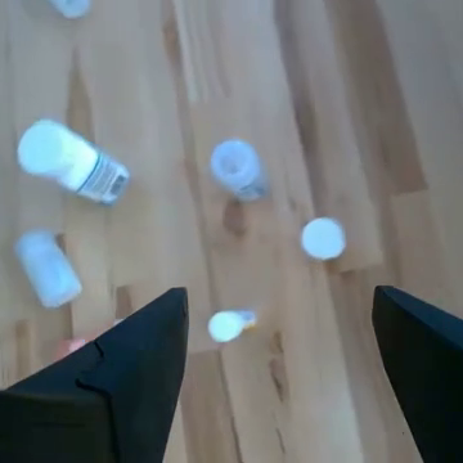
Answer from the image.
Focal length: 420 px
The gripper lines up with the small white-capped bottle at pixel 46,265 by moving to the left.
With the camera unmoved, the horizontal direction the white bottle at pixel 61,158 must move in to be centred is right.
